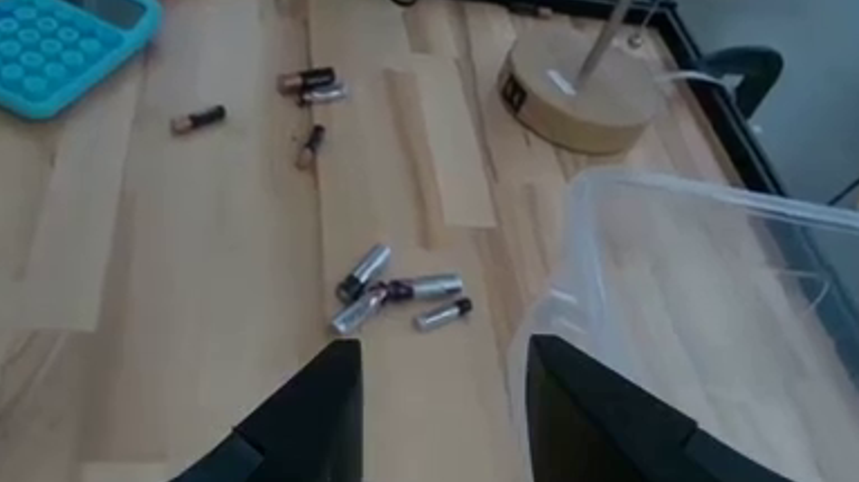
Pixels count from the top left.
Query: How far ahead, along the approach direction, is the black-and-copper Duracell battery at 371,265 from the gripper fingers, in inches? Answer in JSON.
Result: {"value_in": 14.1}
